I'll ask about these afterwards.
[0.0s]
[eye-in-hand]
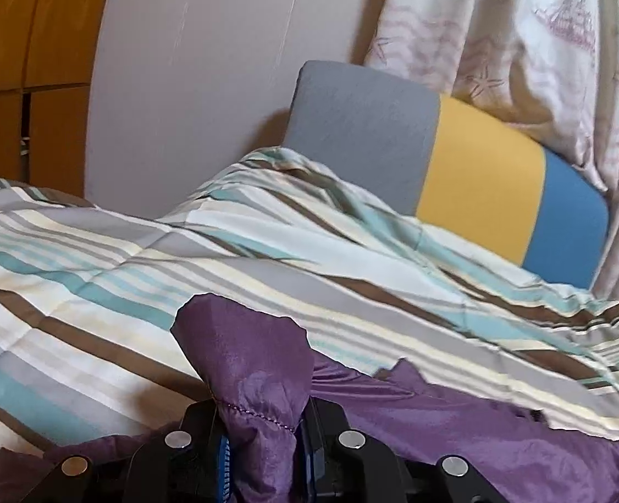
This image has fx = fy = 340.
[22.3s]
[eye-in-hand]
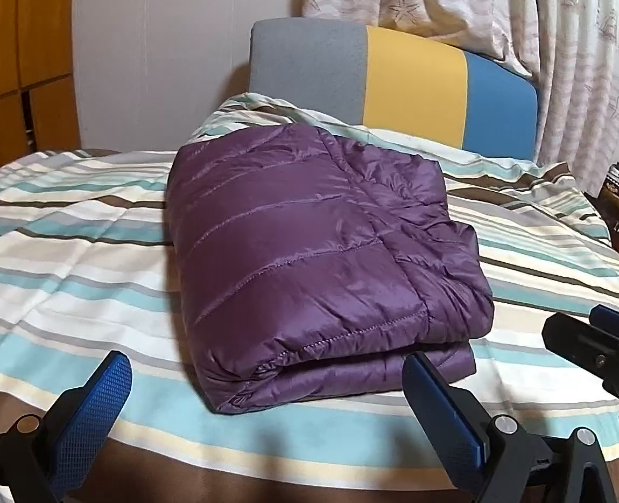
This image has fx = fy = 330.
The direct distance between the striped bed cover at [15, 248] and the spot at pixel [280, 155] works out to 13.2 inches.
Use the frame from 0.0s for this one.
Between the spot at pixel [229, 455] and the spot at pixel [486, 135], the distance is 39.8 inches.
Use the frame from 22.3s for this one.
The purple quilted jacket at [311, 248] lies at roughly 8.3 inches from the camera.
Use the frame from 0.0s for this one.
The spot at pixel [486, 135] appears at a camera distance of 33.1 inches.
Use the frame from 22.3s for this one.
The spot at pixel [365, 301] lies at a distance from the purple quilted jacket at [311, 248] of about 1.9 inches.
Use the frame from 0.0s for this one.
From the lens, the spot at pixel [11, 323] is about 7.1 inches away.
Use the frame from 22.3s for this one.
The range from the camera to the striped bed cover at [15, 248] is 11.2 inches.
